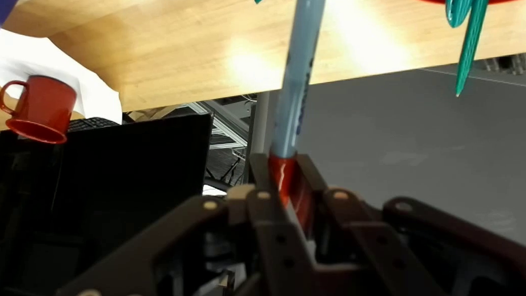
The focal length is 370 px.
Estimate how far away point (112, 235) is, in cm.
102.6
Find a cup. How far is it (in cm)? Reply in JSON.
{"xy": [41, 114], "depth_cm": 55.0}
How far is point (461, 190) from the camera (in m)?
1.524
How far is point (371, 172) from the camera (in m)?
1.710
